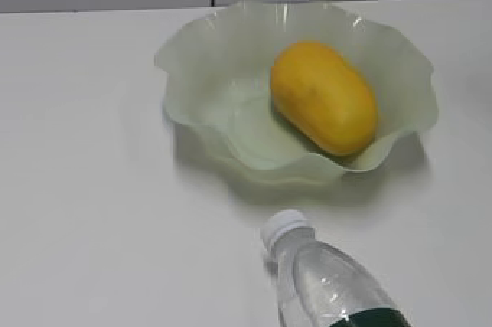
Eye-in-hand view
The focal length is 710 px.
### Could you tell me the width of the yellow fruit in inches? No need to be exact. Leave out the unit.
2

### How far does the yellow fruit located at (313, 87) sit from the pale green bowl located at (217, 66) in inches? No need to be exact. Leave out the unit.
4

